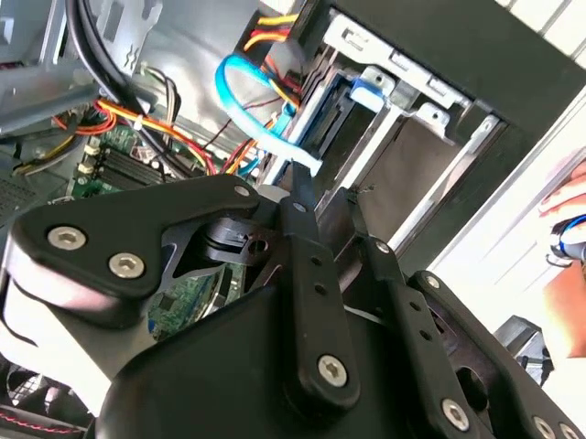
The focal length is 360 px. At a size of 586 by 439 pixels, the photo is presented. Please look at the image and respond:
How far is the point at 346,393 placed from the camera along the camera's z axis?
0.06 meters

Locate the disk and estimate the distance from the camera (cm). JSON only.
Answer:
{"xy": [323, 123], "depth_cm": 19.7}

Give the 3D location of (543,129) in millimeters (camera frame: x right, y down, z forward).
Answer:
(123, -43, 175)

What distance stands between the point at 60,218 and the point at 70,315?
0.063 ft

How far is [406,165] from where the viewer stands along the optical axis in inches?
11.32

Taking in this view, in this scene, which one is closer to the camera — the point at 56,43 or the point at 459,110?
the point at 459,110

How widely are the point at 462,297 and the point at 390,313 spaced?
16.03 inches

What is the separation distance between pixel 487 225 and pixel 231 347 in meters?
0.40

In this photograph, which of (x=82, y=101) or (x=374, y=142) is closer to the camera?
(x=374, y=142)

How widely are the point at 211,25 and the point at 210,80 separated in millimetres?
45

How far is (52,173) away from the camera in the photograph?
0.36 m

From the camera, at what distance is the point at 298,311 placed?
2.90 inches

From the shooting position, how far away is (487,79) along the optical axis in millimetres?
165

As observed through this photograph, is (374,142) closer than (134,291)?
No

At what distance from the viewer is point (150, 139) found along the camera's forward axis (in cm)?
26.7

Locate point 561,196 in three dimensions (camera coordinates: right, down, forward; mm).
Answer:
(280, -22, 371)

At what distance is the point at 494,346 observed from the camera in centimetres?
9.8

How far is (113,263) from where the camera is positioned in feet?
0.22
